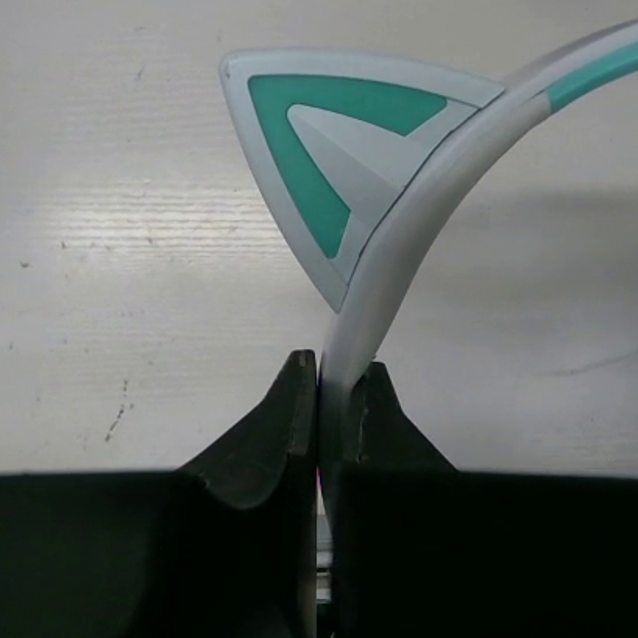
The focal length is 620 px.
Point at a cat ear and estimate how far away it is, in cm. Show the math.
Pixel: (337, 127)
Edge pixels: (228, 56), (405, 188)
Apparent span = sqrt((405 - 228)^2 + (188 - 56)^2) = 221 px
True span ≈ 4.2 cm
Distance from the camera = focal length * true span / apparent span = 620 * 4.2 / 221 = 11.8 cm
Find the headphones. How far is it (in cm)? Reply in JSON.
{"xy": [364, 147], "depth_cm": 11.9}
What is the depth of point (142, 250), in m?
0.365
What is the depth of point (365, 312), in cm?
12.2
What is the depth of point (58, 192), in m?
0.360
